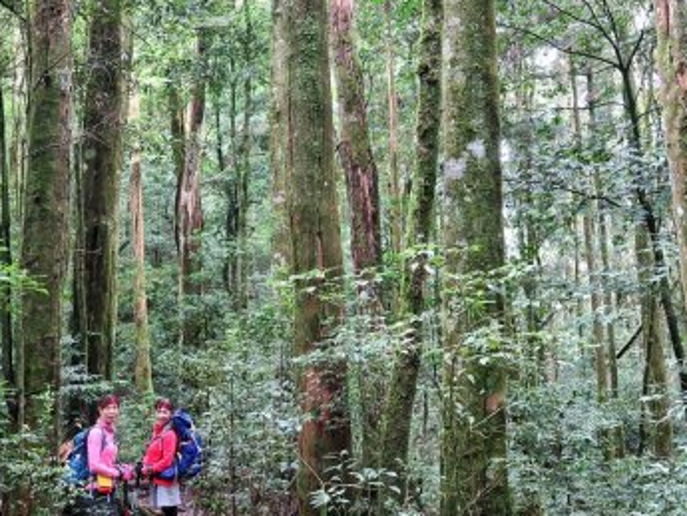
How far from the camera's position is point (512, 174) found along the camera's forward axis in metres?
11.6

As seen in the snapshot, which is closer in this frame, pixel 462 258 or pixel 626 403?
pixel 462 258

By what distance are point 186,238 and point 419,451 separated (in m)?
10.7

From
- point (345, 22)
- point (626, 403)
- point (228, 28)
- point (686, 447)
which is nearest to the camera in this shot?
point (686, 447)

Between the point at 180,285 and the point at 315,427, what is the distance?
41.0ft

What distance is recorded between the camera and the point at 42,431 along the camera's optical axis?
6185 millimetres

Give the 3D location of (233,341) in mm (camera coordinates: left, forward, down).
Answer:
(1000, 7266, 755)

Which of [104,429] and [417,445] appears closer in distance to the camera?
[104,429]

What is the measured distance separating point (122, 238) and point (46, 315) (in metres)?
17.9

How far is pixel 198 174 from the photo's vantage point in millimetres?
21242

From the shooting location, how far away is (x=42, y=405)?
20.8 feet

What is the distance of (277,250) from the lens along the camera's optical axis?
1160 cm

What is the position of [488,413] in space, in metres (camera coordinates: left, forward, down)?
(-1.17, 6.69, 1.26)

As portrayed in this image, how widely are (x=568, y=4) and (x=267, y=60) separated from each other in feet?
27.5

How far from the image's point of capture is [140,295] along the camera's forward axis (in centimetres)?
1744

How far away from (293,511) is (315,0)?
17.8ft

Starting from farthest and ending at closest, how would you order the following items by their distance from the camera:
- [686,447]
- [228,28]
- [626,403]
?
[228,28] > [626,403] > [686,447]

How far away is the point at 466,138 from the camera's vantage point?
688cm

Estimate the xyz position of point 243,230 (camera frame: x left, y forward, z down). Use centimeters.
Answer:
(249, 1981, -70)

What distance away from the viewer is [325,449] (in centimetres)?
729

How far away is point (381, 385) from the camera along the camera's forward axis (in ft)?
25.4

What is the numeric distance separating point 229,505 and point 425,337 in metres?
2.56

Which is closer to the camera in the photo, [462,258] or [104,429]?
[462,258]
